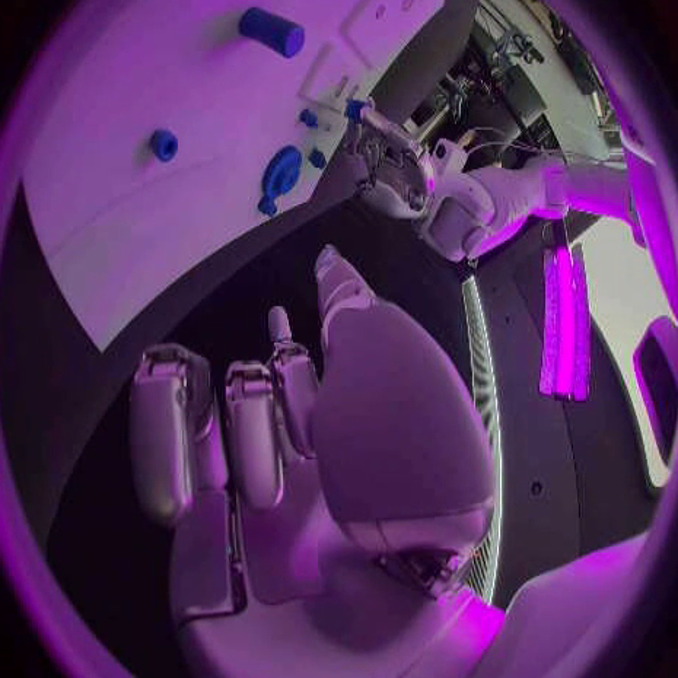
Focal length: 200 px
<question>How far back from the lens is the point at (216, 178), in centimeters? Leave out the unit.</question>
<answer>13.2</answer>
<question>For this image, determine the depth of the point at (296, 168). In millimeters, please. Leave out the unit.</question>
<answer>212</answer>
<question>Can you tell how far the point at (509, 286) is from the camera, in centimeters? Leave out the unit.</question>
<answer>153.4</answer>
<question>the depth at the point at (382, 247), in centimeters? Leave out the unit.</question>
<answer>138.8</answer>
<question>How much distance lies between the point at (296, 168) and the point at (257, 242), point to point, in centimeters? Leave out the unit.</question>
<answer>15.0</answer>
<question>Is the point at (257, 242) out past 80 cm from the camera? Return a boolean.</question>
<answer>False</answer>
